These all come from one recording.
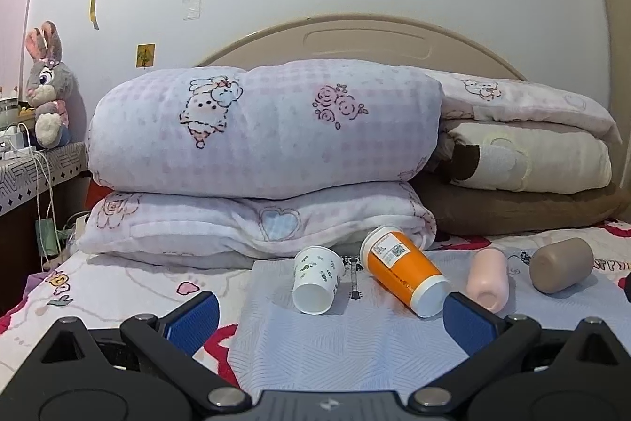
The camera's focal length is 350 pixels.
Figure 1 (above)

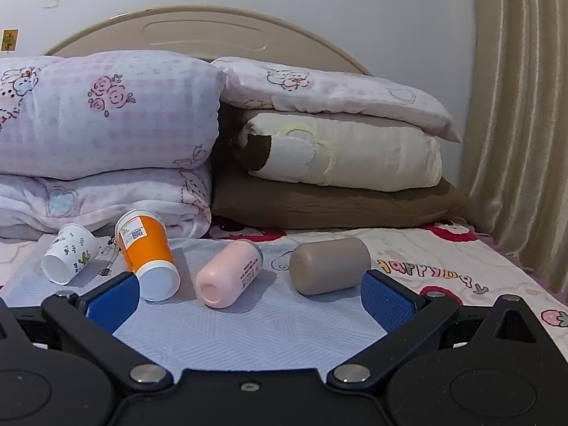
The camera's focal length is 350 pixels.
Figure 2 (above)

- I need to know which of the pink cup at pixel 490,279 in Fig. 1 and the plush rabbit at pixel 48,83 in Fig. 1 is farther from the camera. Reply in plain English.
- Looks like the plush rabbit.
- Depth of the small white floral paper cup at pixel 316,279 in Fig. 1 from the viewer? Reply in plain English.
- Its depth is about 0.443 m.
